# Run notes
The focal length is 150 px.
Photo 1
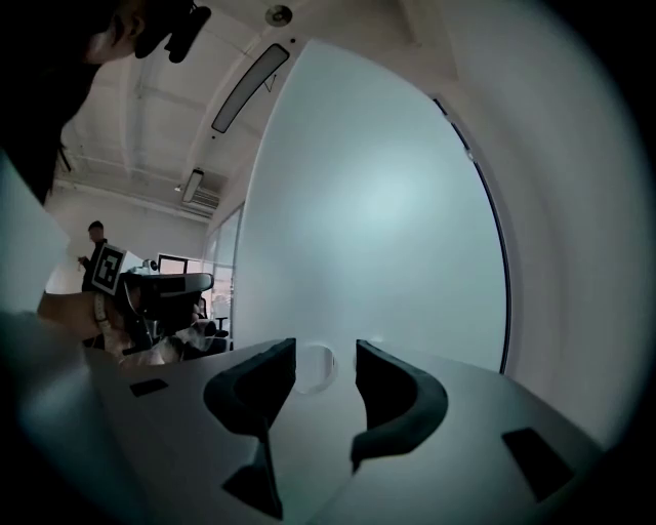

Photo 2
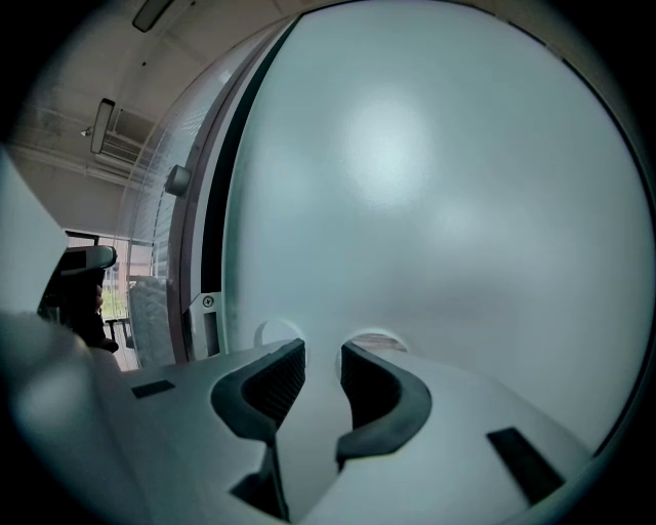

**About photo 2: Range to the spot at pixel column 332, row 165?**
Estimated at 0.13 metres.

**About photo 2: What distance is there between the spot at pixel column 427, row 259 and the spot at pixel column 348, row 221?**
I get 0.08 metres.

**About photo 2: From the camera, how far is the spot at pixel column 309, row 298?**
The depth is 0.13 metres.

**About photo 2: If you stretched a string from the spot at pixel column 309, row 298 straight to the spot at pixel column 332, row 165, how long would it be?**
The distance is about 0.12 metres.

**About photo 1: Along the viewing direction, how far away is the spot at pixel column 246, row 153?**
Its depth is about 2.51 metres.

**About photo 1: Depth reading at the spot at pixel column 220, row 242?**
Somewhere near 2.56 metres.

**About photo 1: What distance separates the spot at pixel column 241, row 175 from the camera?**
About 2.45 metres from the camera.

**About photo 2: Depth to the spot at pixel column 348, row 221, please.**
Roughly 0.13 metres from the viewpoint.

